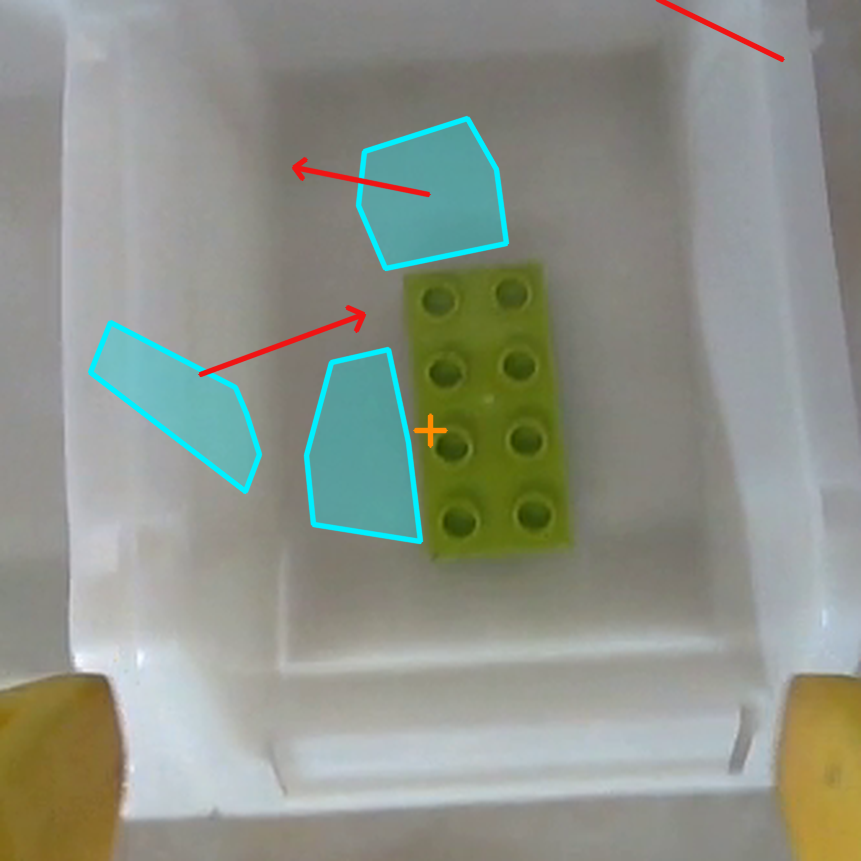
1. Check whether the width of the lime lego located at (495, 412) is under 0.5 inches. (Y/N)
N
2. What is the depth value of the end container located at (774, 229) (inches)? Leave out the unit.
6.8
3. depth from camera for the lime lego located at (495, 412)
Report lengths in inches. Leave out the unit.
8.8
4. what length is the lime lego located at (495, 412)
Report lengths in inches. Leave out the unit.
2.5
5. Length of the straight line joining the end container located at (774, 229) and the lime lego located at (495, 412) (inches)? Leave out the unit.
3.0
